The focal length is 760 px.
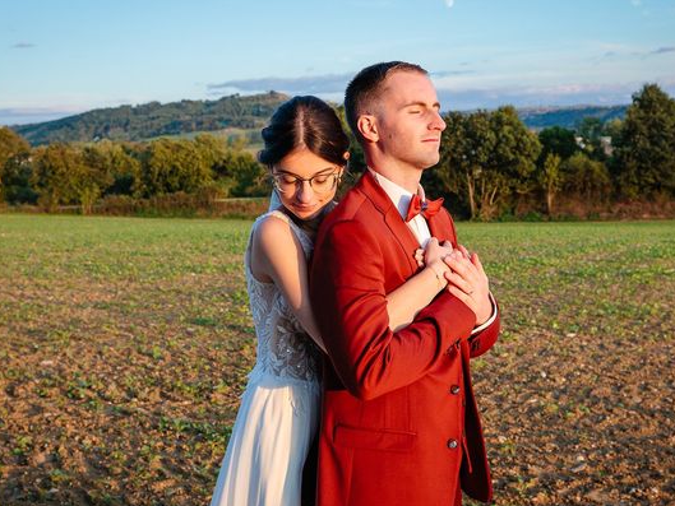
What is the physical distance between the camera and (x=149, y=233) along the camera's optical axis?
42326mm

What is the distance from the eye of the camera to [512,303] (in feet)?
50.4

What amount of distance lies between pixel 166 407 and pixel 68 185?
74.3 meters

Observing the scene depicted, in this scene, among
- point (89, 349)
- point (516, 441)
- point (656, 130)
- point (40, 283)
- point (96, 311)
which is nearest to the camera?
point (516, 441)

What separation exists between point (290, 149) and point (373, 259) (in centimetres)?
59

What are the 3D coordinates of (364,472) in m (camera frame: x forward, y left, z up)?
(2.36, -0.08, -0.68)

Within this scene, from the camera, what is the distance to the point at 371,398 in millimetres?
2227

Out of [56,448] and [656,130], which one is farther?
[656,130]

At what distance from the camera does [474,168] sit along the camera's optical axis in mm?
57659

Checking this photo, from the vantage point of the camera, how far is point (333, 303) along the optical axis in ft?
7.31

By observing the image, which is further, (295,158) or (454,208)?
(454,208)

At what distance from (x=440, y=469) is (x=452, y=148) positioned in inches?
2208

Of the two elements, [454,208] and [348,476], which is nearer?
[348,476]

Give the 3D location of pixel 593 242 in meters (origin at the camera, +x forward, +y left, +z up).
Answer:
(31.48, -10.65, 0.42)

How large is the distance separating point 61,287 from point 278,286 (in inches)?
713

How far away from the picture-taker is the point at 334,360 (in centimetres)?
227

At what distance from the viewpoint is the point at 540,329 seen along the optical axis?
41.5 ft

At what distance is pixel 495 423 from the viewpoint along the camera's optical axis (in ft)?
25.3

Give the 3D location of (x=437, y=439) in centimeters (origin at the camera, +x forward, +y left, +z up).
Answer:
(244, -32, -60)

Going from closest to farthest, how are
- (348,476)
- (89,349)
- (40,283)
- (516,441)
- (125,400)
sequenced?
(348,476)
(516,441)
(125,400)
(89,349)
(40,283)

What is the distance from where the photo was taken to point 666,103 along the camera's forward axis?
56.7 metres

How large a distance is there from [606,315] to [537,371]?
15.1 ft

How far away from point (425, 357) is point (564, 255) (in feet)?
81.1
